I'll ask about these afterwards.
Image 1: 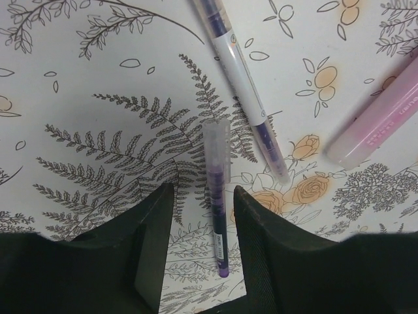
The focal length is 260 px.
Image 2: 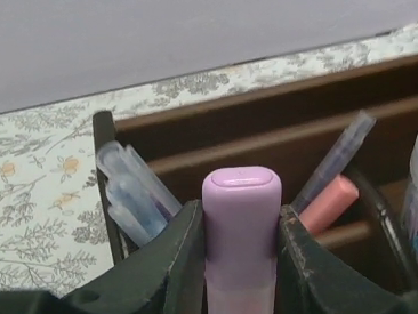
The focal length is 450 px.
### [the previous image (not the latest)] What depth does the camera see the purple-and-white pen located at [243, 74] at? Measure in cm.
12.1

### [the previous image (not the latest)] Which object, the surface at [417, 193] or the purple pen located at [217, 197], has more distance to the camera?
surface at [417, 193]

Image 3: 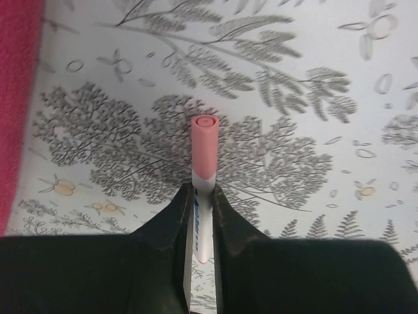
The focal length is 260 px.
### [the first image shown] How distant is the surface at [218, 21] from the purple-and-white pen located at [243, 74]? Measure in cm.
2.6

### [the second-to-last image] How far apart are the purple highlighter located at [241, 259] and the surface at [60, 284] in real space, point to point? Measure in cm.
20.9

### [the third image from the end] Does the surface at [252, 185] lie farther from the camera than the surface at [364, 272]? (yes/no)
Yes

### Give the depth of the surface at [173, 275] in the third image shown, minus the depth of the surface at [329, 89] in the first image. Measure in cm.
-7.8

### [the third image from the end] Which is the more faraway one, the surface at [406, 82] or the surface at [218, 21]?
surface at [406, 82]

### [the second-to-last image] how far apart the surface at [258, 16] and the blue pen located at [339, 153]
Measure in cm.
36.3

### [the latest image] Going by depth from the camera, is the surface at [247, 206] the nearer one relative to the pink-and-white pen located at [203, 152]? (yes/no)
No

